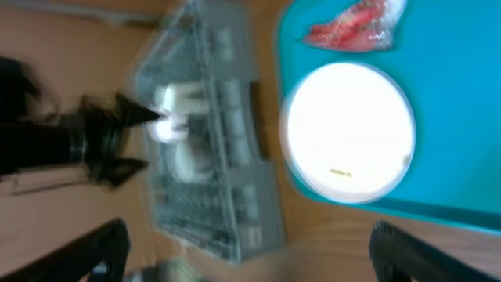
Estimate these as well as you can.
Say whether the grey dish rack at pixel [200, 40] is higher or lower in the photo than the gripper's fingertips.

higher

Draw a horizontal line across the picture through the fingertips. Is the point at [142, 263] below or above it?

below

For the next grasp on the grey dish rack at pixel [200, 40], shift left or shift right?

left

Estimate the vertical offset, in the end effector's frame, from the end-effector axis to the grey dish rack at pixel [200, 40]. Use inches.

up 1.8

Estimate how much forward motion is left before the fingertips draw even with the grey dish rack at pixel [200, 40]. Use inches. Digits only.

15.8

